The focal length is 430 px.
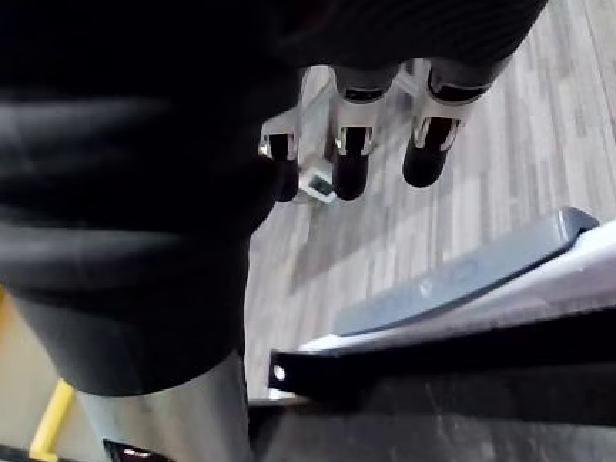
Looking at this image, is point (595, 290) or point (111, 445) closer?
point (111, 445)

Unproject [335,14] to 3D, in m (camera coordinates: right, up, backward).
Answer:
(0.004, 0.033, -0.073)

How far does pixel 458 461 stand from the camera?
0.502 feet

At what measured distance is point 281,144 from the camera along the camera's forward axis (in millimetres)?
152

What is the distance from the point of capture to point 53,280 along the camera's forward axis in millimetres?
55

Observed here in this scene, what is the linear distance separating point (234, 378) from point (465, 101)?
123 millimetres

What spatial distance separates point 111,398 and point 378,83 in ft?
0.338

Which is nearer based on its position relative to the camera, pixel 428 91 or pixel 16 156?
pixel 16 156

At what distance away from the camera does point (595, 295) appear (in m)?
0.139

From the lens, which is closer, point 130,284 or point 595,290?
point 130,284

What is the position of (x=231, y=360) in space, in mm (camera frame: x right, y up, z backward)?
(-14, -23, -75)

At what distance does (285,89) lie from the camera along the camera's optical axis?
7.2 cm

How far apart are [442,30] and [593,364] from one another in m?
0.115

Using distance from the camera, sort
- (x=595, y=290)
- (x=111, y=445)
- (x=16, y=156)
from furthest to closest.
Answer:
1. (x=595, y=290)
2. (x=111, y=445)
3. (x=16, y=156)

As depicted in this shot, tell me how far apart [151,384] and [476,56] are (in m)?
0.090

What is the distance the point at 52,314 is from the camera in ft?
0.198

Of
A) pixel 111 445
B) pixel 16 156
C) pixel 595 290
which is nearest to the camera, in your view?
pixel 16 156

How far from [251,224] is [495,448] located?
130 millimetres

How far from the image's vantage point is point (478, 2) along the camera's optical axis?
79 mm

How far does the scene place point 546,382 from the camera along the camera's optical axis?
14.6 cm

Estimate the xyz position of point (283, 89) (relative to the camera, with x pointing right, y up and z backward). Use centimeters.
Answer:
(-0.4, 2.2, -7.1)

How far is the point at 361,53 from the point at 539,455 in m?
0.132

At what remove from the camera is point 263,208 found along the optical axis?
77 millimetres
